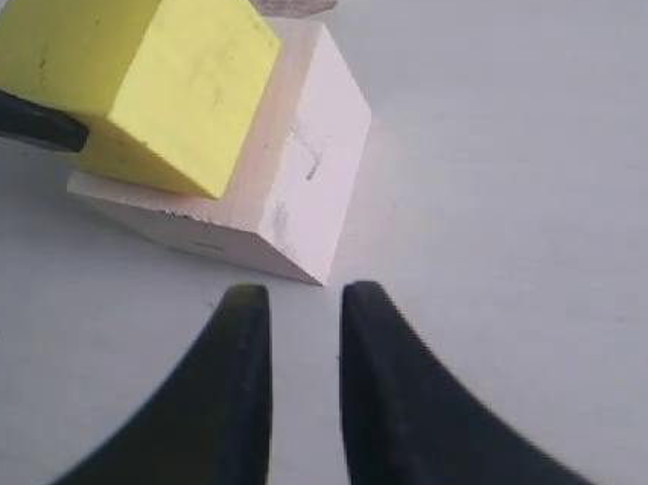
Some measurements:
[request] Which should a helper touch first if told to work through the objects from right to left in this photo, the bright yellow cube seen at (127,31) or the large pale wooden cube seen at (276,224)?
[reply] the large pale wooden cube
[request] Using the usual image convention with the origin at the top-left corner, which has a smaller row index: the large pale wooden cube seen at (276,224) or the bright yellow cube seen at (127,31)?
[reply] the bright yellow cube
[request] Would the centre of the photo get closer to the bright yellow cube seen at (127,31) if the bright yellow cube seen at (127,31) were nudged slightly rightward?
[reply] yes
